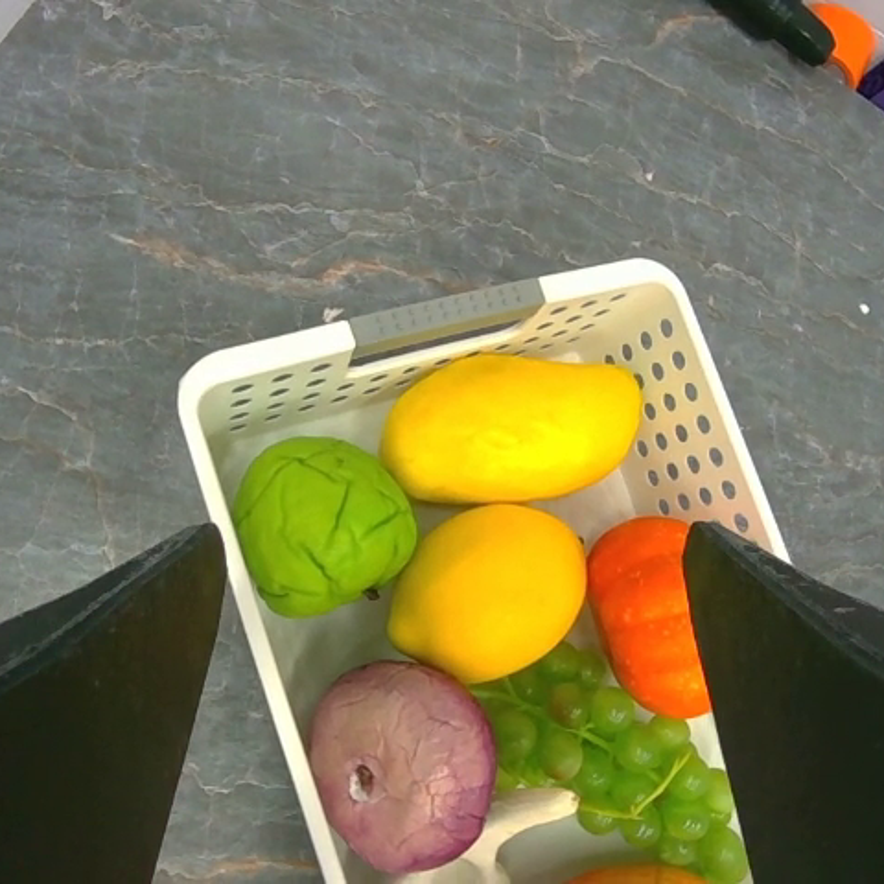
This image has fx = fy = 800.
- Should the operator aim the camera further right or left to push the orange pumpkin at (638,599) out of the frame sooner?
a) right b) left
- b) left
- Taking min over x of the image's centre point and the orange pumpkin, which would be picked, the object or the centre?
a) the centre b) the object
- a) the centre
